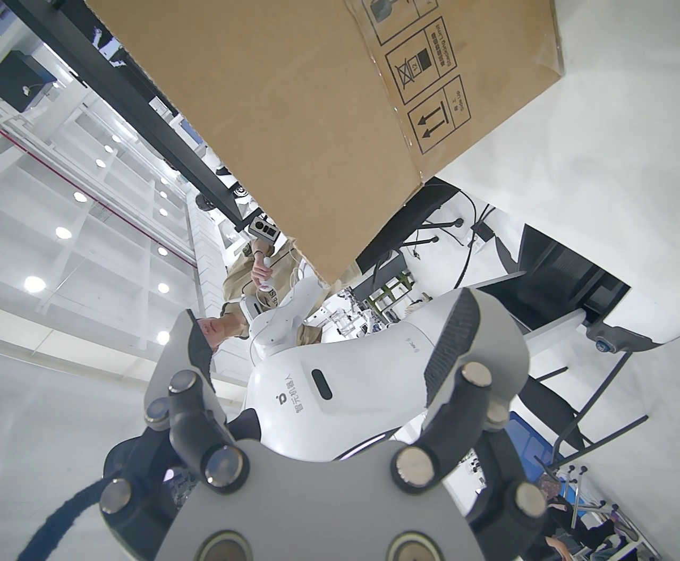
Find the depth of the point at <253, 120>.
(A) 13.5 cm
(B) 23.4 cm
A
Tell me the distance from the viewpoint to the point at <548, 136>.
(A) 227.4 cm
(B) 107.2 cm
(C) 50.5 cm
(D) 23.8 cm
D
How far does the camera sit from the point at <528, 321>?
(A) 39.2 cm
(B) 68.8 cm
B
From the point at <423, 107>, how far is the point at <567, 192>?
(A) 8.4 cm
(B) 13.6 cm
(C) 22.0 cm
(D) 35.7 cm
C
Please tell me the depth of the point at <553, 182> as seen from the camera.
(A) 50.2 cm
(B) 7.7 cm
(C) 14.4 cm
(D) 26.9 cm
D
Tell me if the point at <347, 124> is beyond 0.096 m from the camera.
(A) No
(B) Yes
B
